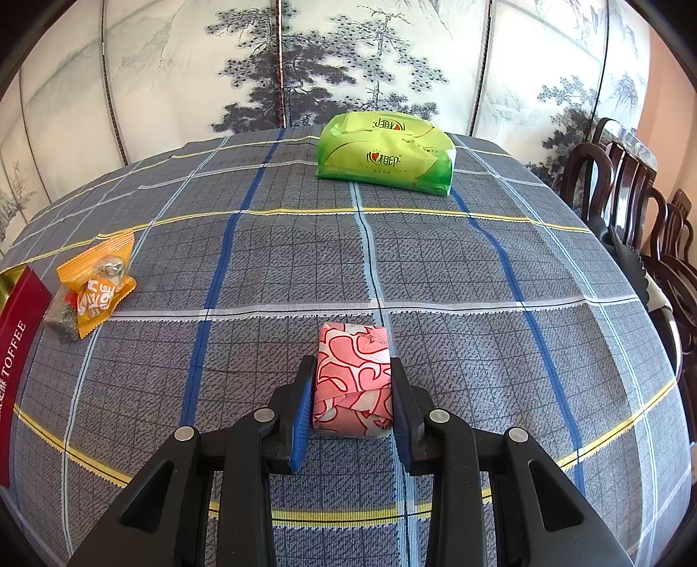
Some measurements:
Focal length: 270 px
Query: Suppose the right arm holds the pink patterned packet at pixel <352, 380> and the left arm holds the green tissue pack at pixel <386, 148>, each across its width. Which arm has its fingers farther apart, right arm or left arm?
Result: left arm
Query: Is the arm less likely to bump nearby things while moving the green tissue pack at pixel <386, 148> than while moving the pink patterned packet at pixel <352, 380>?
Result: no
